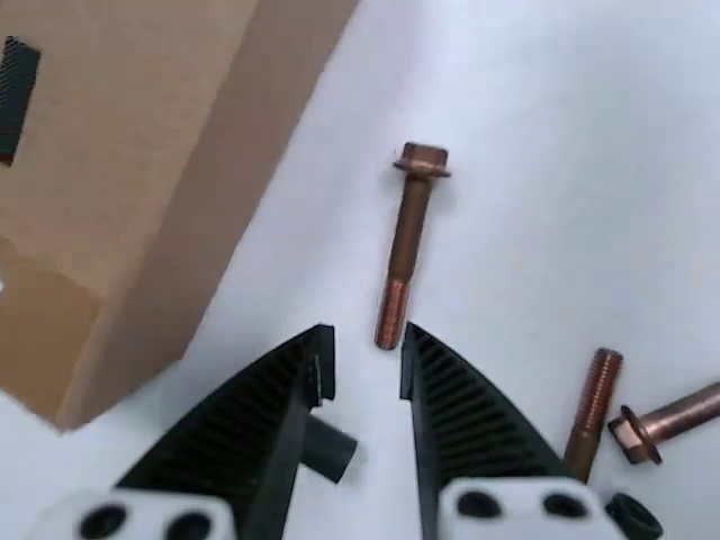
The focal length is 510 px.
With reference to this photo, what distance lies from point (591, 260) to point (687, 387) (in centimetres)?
5.5

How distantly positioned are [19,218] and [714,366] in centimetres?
28.6

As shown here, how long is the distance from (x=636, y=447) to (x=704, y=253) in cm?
6.8

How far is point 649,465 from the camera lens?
7.24 inches

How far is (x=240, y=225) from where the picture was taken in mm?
202

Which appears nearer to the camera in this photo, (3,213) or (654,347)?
(654,347)

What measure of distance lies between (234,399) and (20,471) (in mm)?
220

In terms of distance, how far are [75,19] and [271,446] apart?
205 mm

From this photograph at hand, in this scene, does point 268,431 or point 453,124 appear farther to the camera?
point 453,124

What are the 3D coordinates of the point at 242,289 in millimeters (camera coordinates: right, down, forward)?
(-49, 9, 211)

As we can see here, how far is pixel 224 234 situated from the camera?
19.2 cm

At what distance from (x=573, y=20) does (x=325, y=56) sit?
86 millimetres

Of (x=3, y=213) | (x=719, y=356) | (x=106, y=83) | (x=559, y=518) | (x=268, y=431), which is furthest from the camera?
(x=3, y=213)

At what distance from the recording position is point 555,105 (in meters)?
0.175

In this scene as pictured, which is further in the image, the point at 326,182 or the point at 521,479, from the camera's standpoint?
the point at 326,182

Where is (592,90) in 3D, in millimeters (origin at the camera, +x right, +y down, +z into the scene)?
(78, -60, 171)

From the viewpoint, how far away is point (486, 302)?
0.189 meters

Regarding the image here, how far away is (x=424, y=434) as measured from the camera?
0.096 meters

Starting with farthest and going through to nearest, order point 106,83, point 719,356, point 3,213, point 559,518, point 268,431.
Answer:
point 3,213 > point 106,83 > point 719,356 > point 268,431 > point 559,518

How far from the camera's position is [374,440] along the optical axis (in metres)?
0.207

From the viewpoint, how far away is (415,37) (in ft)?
0.597

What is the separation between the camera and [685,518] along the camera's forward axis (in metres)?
0.183

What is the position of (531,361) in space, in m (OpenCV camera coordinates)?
(0.063, 0.034, 0.188)
